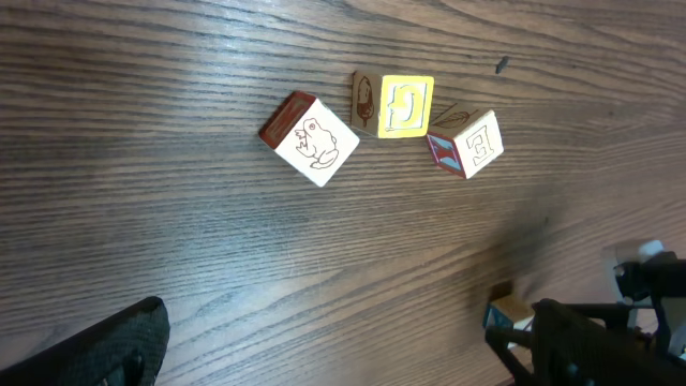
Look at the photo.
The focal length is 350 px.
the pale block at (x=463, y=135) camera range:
0.193 metres.
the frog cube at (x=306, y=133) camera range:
0.152 metres.
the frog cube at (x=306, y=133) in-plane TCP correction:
Left 0.016 metres / up 0.029 metres.
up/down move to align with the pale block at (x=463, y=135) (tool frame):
Up 0.016 metres.
